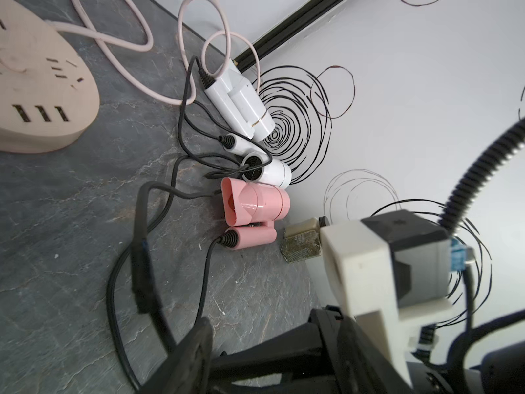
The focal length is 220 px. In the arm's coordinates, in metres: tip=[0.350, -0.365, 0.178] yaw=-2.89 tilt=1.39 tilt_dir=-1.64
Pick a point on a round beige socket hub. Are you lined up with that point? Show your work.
Round beige socket hub: at (30, 88)
Where the gripper would land, going straight down: (276, 324)
Offset right in the picture ~ -0.123 m
Offset up in the picture ~ 0.140 m
Picture right, in the arm's axes = (cos(yaw), sin(yaw)) = (cos(-2.89), sin(-2.89)) = (-0.969, -0.249)
Picture up, in the arm's axes = (-sin(yaw), cos(yaw)) = (0.249, -0.969)
Move = offset right * picture right + offset up * picture up = -0.123 * (-0.969, -0.249) + 0.140 * (0.249, -0.969) = (0.154, -0.105) m
Target = tip + move = (0.350, -0.365) + (0.154, -0.105) = (0.504, -0.470) m
Length of the move = sqrt(0.154**2 + (-0.105)**2) = 0.186 m
Lined up (within 0.02 m)? 0.186 >= 0.02, so no
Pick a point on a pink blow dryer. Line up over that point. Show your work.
Pink blow dryer: at (255, 203)
Where the gripper would land, going straight down: (276, 324)
Offset right in the picture ~ 0.120 m, ignoring height (the point only appears left of the landing spot because of the viewpoint)
Offset up in the picture ~ 0.202 m
Picture right, in the arm's axes = (cos(yaw), sin(yaw)) = (cos(-2.89), sin(-2.89)) = (-0.969, -0.249)
Picture up, in the arm's axes = (-sin(yaw), cos(yaw)) = (0.249, -0.969)
Move = offset right * picture right + offset up * picture up = 0.120 * (-0.969, -0.249) + 0.202 * (0.249, -0.969) = (-0.066, -0.226) m
Target = tip + move = (0.350, -0.365) + (-0.066, -0.226) = (0.284, -0.591) m
Length of the move = sqrt((-0.066)**2 + (-0.226)**2) = 0.235 m
Already lined up (within 0.02 m)? 0.235 >= 0.02, so no
